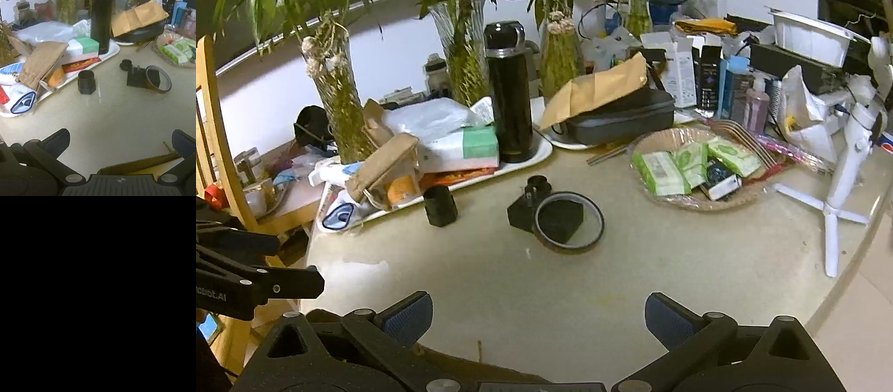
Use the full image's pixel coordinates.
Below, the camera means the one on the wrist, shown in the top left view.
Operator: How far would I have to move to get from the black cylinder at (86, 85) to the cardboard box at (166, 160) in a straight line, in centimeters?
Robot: They're about 24.3 cm apart.
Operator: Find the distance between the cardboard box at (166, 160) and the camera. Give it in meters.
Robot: The depth is 0.215 m.
